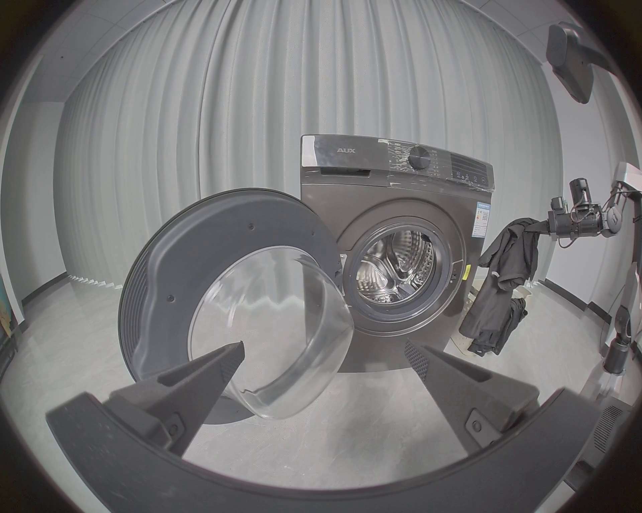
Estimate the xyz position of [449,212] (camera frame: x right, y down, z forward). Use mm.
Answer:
(367, -124, 418)

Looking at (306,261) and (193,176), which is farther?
(193,176)

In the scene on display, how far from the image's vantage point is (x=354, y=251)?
0.47 metres

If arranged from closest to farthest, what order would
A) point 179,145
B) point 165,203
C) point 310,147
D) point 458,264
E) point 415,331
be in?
1. point 310,147
2. point 458,264
3. point 415,331
4. point 179,145
5. point 165,203

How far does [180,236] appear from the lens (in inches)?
5.98

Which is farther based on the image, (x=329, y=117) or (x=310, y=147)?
(x=329, y=117)

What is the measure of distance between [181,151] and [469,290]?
5.183 ft

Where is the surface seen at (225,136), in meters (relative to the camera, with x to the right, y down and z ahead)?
(-0.526, -0.668, 0.774)

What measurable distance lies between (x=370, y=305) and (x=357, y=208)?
0.34 metres

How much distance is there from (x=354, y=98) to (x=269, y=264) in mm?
1077

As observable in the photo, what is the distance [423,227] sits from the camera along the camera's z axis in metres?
0.44

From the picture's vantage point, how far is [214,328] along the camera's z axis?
7.26 inches

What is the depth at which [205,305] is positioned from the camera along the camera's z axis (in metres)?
0.18

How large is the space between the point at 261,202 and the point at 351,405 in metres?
0.72

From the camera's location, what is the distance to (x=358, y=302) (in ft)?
1.73

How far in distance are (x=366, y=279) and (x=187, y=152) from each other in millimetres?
1217

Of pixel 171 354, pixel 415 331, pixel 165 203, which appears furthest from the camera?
pixel 165 203

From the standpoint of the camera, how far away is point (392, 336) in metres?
0.56

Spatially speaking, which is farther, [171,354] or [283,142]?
[283,142]

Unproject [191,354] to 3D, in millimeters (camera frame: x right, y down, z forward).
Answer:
(-165, 126, 172)

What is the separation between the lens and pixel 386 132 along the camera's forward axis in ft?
2.61

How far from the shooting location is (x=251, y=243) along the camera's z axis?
223 millimetres

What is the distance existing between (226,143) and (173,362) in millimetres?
1050
